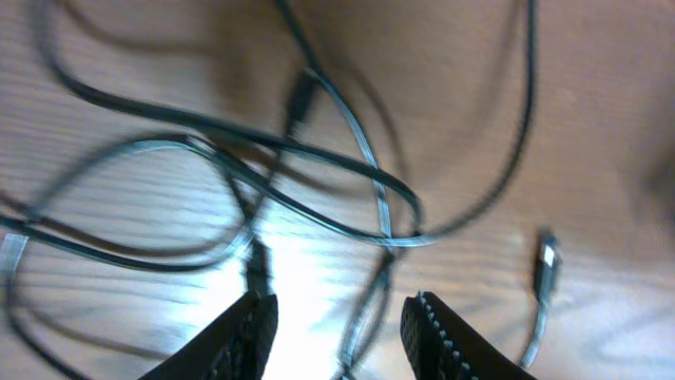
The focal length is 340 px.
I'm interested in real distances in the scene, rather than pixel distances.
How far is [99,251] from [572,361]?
31.1 cm

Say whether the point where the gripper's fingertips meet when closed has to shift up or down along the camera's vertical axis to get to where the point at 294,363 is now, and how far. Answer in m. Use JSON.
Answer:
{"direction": "down", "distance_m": 0.064}

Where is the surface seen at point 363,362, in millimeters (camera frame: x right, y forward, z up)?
(14, 204, -103)

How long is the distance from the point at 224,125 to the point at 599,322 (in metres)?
0.285

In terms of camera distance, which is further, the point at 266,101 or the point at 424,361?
the point at 266,101

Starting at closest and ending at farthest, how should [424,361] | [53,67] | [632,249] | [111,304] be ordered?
[424,361]
[53,67]
[111,304]
[632,249]

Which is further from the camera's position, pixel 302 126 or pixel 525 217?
pixel 525 217

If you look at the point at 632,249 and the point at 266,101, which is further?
the point at 632,249

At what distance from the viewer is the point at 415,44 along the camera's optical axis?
6.23 inches

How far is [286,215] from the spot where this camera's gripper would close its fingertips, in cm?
7.9

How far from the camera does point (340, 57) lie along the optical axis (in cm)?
15.2

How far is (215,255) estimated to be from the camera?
0.164m

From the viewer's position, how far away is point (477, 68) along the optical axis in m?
0.169

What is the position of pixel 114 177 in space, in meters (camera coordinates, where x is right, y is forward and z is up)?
(-0.096, 0.144, 0.005)

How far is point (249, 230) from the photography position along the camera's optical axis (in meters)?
0.165

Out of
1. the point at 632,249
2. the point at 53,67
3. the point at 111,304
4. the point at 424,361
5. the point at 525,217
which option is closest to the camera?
the point at 424,361

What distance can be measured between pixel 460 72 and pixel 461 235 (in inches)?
3.49

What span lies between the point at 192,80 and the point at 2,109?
0.228 feet

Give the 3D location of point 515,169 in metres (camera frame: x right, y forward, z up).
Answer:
(0.098, 0.190, 0.012)

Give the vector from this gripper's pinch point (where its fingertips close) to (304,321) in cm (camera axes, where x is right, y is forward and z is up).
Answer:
(-1.9, 9.1, -3.8)

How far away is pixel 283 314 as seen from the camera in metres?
0.182

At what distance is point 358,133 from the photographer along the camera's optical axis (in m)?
0.164

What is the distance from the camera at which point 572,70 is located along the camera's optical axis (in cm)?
18.1

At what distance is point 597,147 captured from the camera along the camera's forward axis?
0.200 metres

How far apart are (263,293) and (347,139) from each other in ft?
0.293

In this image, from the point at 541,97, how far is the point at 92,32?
20.9 centimetres

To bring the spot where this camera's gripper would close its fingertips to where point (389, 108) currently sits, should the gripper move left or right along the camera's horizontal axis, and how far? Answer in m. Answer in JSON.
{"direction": "right", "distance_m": 0.025}
